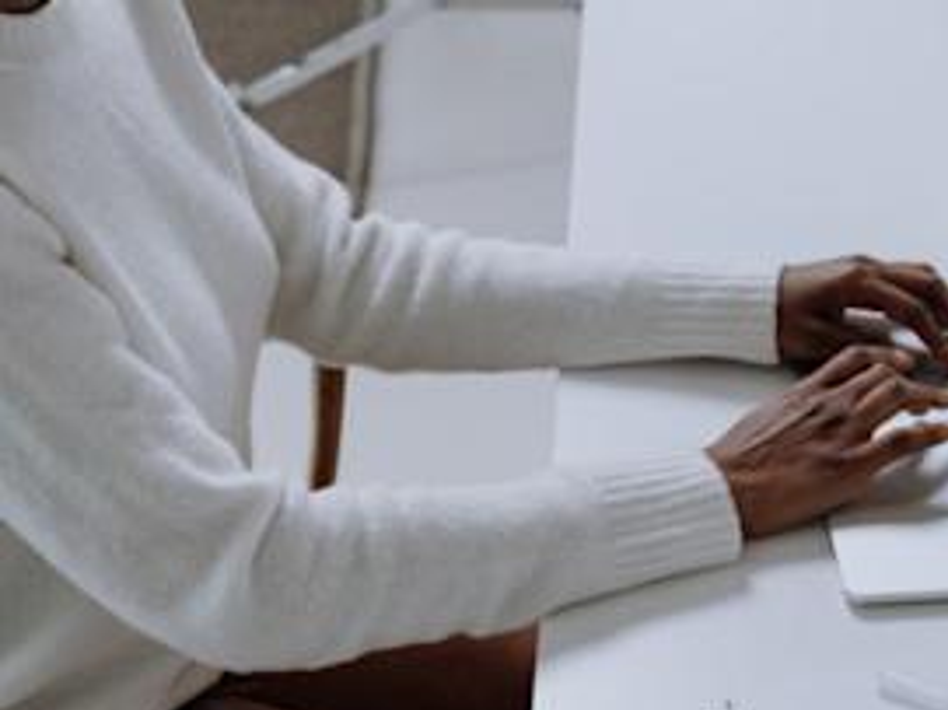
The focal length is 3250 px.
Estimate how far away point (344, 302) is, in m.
1.941
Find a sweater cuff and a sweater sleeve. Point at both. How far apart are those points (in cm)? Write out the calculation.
Sweater cuff: pixel (659, 522), depth ≈ 169.7 cm
Sweater sleeve: pixel (477, 288), depth ≈ 190.7 cm
Gap in the image plane ≈ 17.4 cm
Depth gap = 190.7 − 169.7 = 21.0 cm
Distance = √(gap in the image plane² + depth gap²) = √(17.4² + 21.0²) = 27.3 cm
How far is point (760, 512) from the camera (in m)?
1.721
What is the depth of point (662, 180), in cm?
202.0
